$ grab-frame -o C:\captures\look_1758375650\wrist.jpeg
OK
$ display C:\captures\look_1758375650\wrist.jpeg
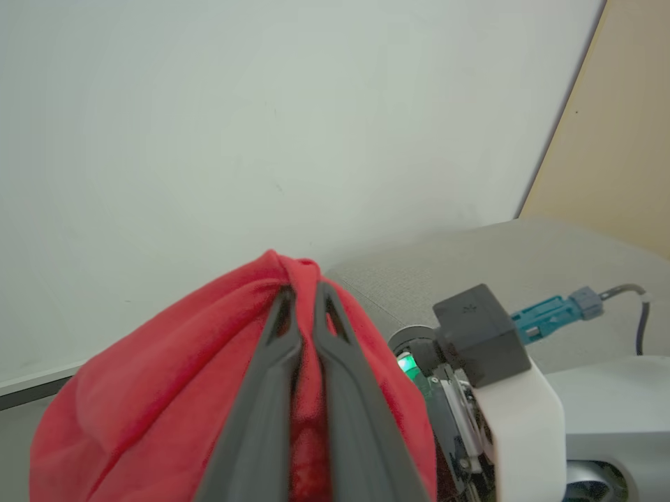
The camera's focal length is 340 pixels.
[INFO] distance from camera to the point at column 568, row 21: 1297 millimetres
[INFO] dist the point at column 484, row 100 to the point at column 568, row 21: 501 millimetres
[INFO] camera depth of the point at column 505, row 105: 1285 millimetres
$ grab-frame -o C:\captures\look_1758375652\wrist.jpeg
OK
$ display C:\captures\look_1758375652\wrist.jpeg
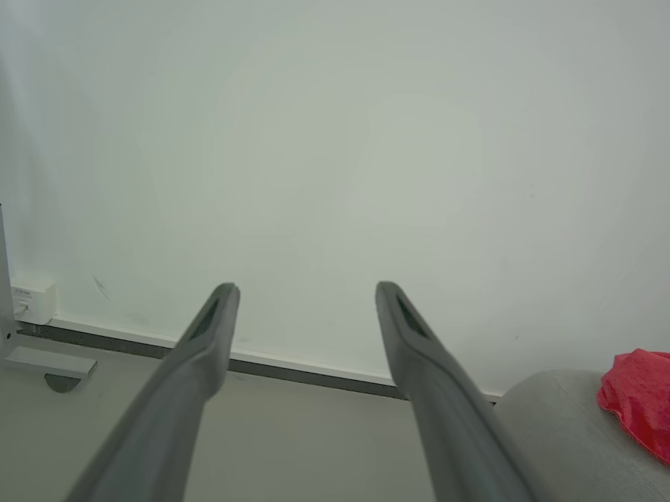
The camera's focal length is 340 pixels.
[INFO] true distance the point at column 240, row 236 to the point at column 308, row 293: 202 millimetres
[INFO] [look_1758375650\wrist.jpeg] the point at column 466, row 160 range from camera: 1272 millimetres
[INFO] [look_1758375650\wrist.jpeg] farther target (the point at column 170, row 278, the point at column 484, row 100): The point at column 484, row 100
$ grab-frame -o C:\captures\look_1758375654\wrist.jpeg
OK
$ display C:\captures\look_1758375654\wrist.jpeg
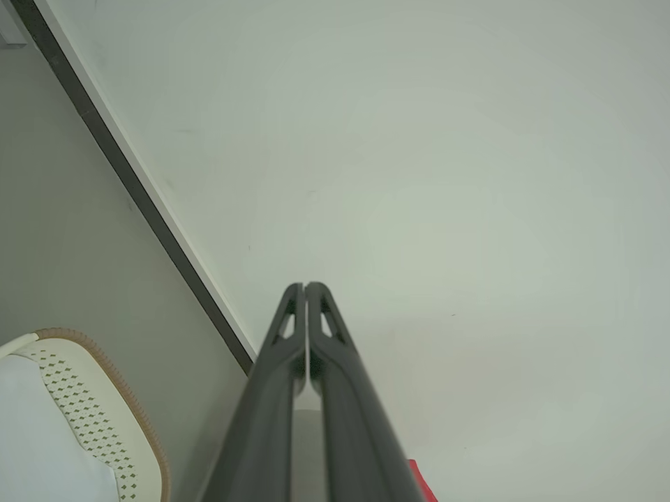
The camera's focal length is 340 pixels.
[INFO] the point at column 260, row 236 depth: 755 millimetres
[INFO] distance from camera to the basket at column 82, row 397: 395 millimetres
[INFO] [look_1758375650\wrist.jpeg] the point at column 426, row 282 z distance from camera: 648 millimetres
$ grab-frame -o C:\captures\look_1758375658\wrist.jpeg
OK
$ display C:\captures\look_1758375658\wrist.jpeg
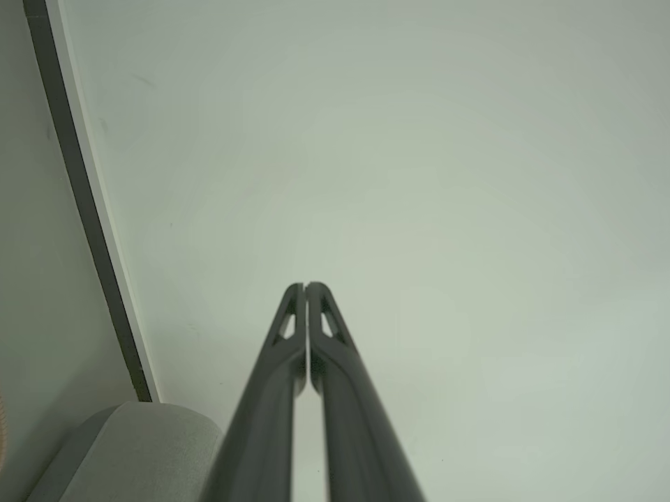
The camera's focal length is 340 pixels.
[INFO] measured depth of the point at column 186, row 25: 556 millimetres
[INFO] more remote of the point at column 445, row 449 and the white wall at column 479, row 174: The point at column 445, row 449
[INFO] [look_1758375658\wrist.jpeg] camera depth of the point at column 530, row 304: 820 millimetres
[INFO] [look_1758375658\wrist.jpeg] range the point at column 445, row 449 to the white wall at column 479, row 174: 821 millimetres
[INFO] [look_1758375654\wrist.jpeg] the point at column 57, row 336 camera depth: 335 millimetres
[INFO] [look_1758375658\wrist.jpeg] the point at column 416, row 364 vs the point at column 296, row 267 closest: The point at column 296, row 267
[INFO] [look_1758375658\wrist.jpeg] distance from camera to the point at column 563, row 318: 838 millimetres
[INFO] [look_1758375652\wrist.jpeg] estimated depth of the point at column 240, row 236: 710 millimetres
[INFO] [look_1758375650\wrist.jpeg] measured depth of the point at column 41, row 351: 589 millimetres
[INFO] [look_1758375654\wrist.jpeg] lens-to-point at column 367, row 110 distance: 637 millimetres
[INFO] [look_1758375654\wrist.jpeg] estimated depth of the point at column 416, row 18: 574 millimetres
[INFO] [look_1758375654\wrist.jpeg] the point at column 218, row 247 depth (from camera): 770 millimetres
